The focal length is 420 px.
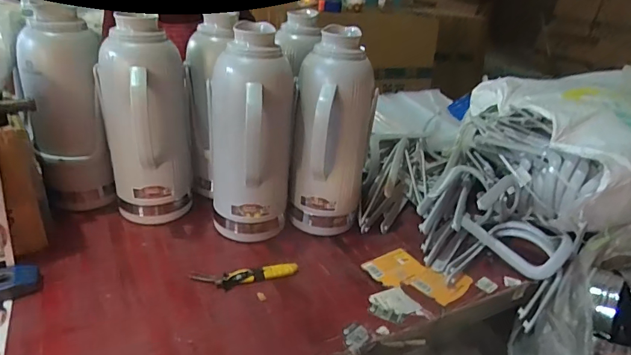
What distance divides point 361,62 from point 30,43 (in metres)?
0.525

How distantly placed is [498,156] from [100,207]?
81.3 cm

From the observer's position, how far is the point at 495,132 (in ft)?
2.981

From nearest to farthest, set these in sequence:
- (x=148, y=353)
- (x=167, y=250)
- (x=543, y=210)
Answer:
1. (x=148, y=353)
2. (x=167, y=250)
3. (x=543, y=210)

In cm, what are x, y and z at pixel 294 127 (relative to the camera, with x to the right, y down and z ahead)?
(-3.7, -8.5, 72.5)

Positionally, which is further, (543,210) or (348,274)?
(543,210)

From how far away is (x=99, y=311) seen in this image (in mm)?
584

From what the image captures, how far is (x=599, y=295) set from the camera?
2.415ft

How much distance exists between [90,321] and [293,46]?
0.608 m

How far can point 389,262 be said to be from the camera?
753 mm

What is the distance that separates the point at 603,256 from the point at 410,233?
0.351m

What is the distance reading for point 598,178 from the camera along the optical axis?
0.752 metres

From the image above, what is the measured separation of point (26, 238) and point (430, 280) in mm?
651

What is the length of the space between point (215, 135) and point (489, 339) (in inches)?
31.70

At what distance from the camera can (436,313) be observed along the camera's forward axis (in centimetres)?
65.0

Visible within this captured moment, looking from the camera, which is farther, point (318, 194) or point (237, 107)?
point (318, 194)

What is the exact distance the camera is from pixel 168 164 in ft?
2.385

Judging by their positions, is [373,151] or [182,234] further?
[373,151]

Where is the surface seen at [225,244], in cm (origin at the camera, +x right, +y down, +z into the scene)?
(-15.8, 11.8, 74.2)

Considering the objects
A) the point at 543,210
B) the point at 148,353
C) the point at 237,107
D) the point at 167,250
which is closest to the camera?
the point at 148,353

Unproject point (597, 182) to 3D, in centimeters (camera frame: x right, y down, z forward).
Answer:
(49.9, 0.8, 74.8)

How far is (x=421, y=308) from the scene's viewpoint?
2.150 ft

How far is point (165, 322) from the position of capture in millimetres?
577
